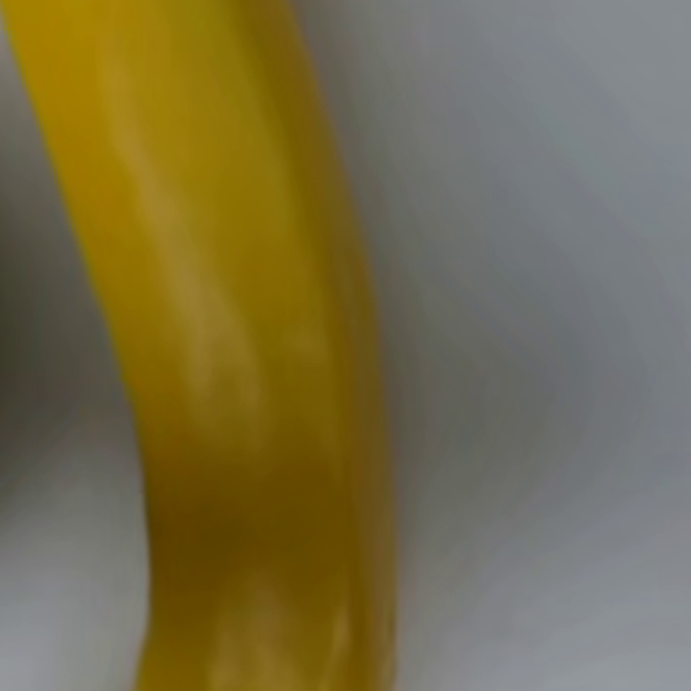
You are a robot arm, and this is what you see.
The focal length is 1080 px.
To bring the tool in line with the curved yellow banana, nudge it left.
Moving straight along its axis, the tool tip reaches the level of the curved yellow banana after 24 mm.
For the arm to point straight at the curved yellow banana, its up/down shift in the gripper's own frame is 60 mm up.
